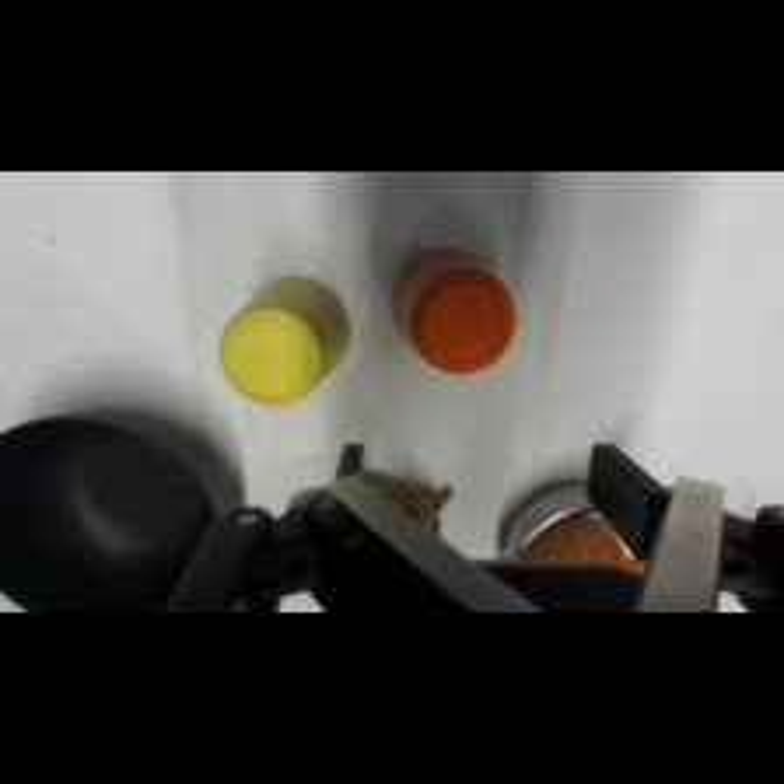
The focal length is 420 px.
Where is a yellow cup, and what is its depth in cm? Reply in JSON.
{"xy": [292, 334], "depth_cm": 23.4}
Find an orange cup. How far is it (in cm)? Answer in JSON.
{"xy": [449, 306], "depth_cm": 22.3}
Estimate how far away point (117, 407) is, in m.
0.327
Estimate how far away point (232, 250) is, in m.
0.292
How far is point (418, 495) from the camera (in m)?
0.346
